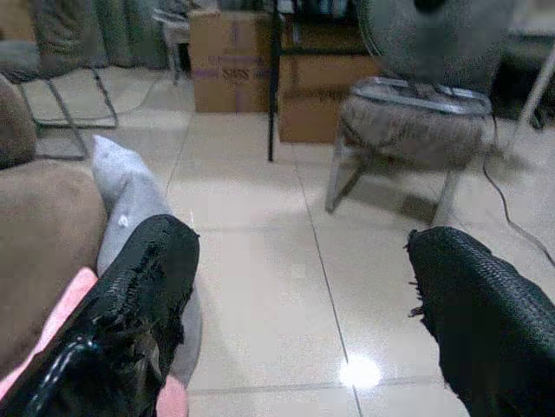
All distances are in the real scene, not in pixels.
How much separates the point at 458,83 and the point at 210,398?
1127 millimetres

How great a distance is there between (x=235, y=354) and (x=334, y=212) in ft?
2.101

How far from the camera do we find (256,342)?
85.8 centimetres

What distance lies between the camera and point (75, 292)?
52.6 centimetres

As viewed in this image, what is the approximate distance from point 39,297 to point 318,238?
816mm

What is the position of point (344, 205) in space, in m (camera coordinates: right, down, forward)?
(0.262, -0.006, 1.323)

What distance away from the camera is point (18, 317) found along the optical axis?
48.0 cm

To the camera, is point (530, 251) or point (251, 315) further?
point (530, 251)

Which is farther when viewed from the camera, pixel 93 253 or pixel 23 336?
pixel 93 253

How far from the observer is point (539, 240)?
1.189 meters

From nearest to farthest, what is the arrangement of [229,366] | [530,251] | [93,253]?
[93,253]
[229,366]
[530,251]

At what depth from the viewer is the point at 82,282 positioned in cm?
54.6

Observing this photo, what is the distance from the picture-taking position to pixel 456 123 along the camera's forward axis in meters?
0.939

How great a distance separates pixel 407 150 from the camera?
100.7cm

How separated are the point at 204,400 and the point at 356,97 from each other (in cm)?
90.7

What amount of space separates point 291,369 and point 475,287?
2.676 feet

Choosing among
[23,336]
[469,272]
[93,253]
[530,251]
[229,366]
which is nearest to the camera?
[469,272]

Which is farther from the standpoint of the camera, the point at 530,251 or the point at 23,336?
the point at 530,251

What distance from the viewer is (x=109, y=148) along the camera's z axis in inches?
33.49

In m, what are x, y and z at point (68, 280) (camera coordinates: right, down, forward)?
(-0.331, 0.116, 0.565)

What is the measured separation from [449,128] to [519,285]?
994 millimetres

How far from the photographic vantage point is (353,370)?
0.808 metres

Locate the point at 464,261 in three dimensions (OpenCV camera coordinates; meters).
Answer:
(0.041, 0.012, 0.076)
